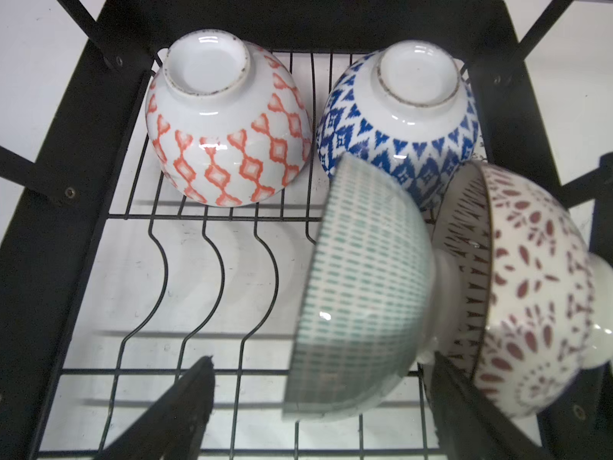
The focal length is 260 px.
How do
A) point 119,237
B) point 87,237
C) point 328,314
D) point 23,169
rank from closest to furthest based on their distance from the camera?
1. point 328,314
2. point 23,169
3. point 87,237
4. point 119,237

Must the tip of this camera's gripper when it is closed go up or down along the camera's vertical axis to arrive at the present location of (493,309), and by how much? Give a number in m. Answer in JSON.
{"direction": "up", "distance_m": 0.028}

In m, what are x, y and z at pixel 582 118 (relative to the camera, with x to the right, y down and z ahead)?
(0.263, -0.099, 0.227)

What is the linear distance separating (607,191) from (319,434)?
187mm

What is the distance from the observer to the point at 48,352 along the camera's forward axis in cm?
15.6

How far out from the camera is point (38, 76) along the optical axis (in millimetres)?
262

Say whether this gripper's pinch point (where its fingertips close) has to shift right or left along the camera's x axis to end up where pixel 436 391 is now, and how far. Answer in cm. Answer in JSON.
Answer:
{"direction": "right", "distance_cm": 4.0}

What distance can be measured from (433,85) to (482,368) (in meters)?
0.134

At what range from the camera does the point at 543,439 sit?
0.120m

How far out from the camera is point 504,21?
17.6 cm

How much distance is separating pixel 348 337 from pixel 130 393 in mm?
171

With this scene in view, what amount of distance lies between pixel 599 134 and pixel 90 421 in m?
0.452

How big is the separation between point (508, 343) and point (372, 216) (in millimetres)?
52

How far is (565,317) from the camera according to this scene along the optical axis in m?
0.071

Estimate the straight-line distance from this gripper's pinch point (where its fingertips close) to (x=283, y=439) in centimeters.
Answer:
9.7

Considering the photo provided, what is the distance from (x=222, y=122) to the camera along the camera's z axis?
0.497 feet

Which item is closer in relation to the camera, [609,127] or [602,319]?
[602,319]

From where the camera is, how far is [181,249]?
198 mm

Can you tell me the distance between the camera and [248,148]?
6.22 inches

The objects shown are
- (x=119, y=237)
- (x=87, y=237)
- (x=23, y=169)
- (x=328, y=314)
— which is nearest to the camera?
(x=328, y=314)

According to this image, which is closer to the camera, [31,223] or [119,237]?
[31,223]

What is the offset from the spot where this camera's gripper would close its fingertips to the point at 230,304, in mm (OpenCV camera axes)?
(-60, -1, 89)

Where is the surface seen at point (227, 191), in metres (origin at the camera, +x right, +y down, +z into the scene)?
(-0.051, -0.024, 0.172)

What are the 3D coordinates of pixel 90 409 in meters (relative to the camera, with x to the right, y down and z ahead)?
(-0.134, 0.104, 0.171)

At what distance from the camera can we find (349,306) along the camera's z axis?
7.5cm

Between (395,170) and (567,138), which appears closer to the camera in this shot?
(395,170)

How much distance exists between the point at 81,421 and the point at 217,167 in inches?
6.63
